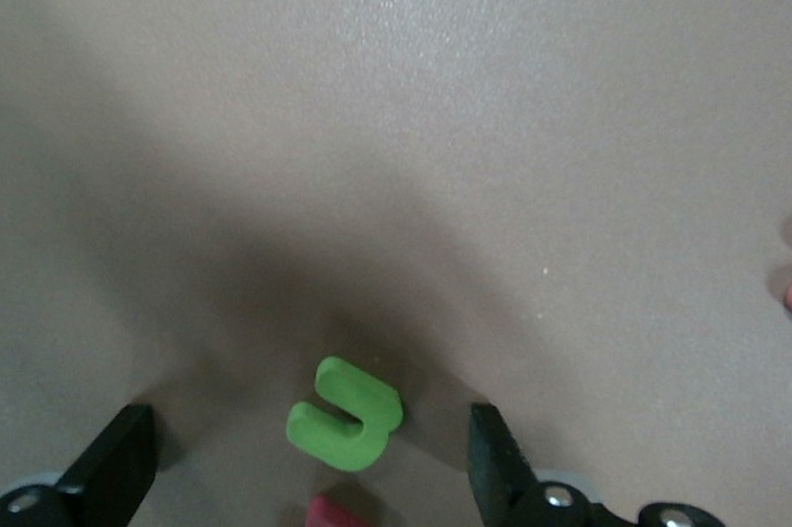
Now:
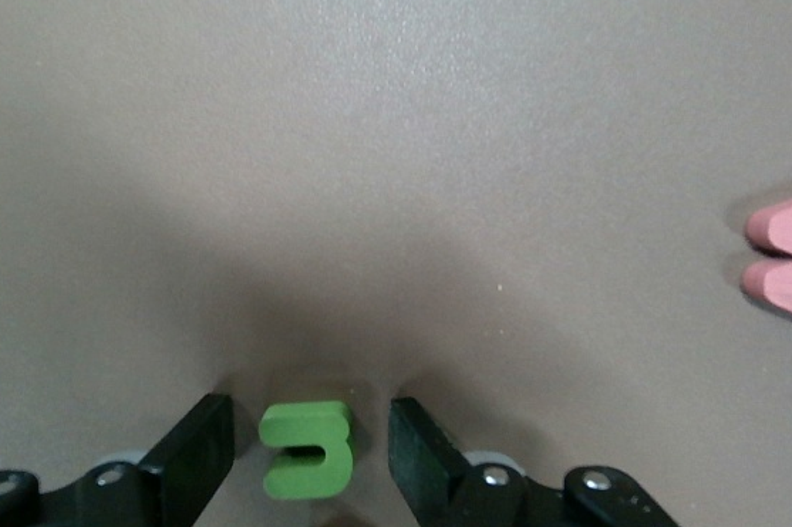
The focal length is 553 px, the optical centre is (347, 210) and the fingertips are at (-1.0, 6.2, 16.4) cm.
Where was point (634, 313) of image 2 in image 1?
[675, 313]
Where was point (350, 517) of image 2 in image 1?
[356, 484]
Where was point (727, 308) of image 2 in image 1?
[767, 319]
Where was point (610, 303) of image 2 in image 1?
[653, 300]
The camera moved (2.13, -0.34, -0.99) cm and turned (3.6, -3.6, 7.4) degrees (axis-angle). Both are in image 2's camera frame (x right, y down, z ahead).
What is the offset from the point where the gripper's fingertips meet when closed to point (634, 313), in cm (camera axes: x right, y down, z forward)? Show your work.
Same point in image 1: (675, 313)
Lens distortion: small
With the camera's turn undone = (675, 313) rotated by (-3.6, 3.6, -7.4) degrees = (742, 306)
Parallax in x = 742 - 634 = 108 px
Pixels from centre = 742 - 347 = 395 px
Depth = (focal length * move right - pixels from centre * move ahead) / parallax = (553 * 2.13 - 395 * (-0.99)) / 108 = (1177.89 - (-391.05)) / 108 = 1568.94 / 108 = 14.5 cm
Right of the camera = (x - centre x) * depth / focal length = (634 - 347) * 14.5 / 553 = 7.5 cm
Down from the camera = (y - centre y) * depth / focal length = (313 - 210) * 14.5 / 553 = 2.7 cm
From the fingertips = (right, down, depth) - fingertips = (7.5, 2.7, 14.5) - (-1.0, 6.2, 16.4) = (8.5, -3.5, -1.9) cm
Would closing now pinch that exact spot? no
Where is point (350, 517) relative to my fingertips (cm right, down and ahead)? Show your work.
Same point in image 1: (356, 484)
Lens distortion: small
With the camera's turn undone = (356, 484) rotated by (-3.6, 3.6, -7.4) degrees = (431, 524)
Parallax in x = 431 - 350 = 81 px
Pixels from centre = 431 - 347 = 84 px
Depth = (focal length * move right - pixels from centre * move ahead) / parallax = (553 * 2.13 - 84 * (-0.99)) / 81 = (1177.89 - (-83.16)) / 81 = 1261.05 / 81 = 15.6 cm
Right of the camera = (x - centre x) * depth / focal length = (350 - 347) * 15.6 / 553 = 0.1 cm
Down from the camera = (y - centre y) * depth / focal length = (517 - 210) * 15.6 / 553 = 8.7 cm
From the fingertips = (right, down, depth) - fingertips = (0.1, 8.7, 15.6) - (-1.0, 6.2, 16.4) = (1.1, 2.5, -0.8) cm
Would closing now pinch that exact spot? no
